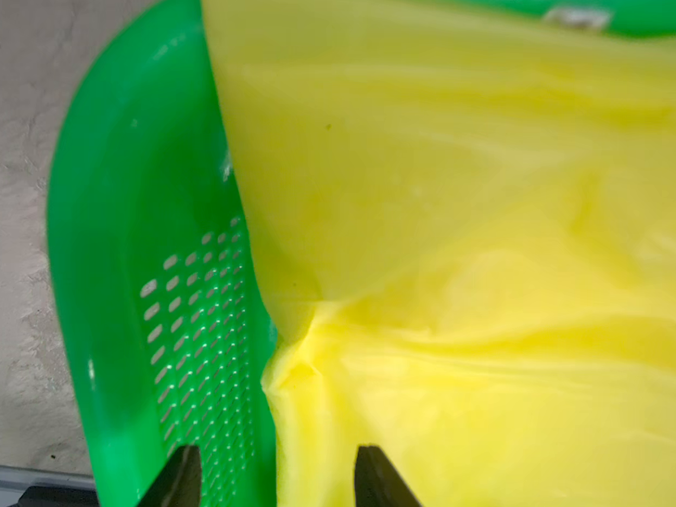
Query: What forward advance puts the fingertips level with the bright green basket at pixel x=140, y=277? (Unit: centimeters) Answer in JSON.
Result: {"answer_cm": 3.0}
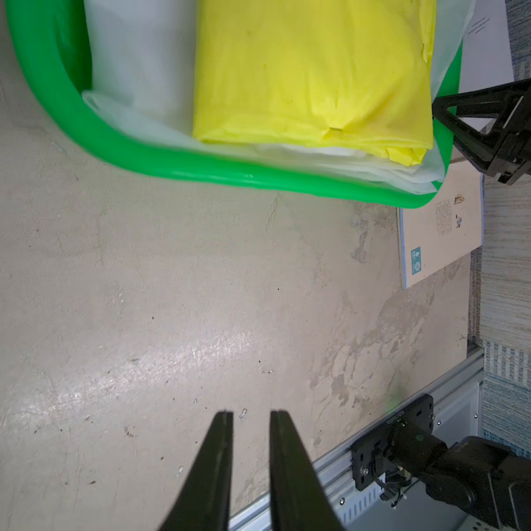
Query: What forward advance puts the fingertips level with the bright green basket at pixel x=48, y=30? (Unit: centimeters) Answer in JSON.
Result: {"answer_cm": 11.3}
